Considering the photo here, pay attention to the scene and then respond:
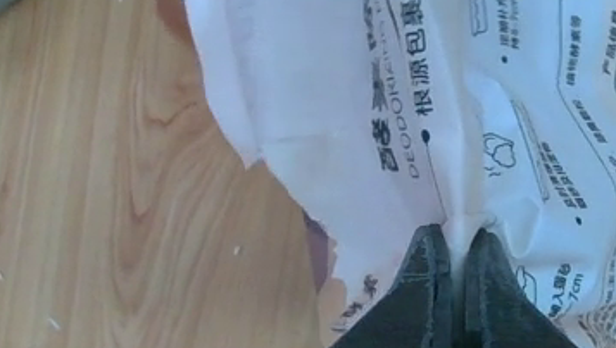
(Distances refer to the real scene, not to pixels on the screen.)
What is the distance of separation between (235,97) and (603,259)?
0.10 metres

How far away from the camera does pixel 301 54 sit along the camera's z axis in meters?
0.18

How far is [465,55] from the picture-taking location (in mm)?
154

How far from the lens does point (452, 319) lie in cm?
10.3

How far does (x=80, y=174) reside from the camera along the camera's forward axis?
0.34 metres

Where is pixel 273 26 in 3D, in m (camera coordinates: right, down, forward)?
(-0.007, -0.035, 0.184)

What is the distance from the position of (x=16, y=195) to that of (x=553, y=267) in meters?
0.27

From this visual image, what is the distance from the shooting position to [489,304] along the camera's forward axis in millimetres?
101

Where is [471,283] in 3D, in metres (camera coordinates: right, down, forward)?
(0.025, 0.017, 0.113)

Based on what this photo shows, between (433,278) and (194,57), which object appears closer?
(433,278)

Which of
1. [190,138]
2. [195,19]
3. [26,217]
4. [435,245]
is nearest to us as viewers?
[435,245]

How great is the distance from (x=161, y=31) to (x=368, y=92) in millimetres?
190

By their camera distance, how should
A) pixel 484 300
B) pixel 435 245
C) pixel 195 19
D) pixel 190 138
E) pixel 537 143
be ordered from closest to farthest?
pixel 484 300 < pixel 435 245 < pixel 537 143 < pixel 195 19 < pixel 190 138

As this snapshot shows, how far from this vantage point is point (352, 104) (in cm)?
17.0

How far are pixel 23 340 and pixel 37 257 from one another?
0.04m

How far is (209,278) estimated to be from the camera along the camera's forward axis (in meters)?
0.31

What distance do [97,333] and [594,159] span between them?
0.761 ft

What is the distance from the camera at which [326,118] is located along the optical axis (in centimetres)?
17.5

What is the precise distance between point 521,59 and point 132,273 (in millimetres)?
209

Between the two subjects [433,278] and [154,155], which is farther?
[154,155]

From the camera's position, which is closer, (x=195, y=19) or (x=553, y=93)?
(x=553, y=93)

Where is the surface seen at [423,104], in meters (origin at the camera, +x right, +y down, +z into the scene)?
(0.023, -0.014, 0.143)

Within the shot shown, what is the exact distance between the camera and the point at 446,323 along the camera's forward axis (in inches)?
3.96
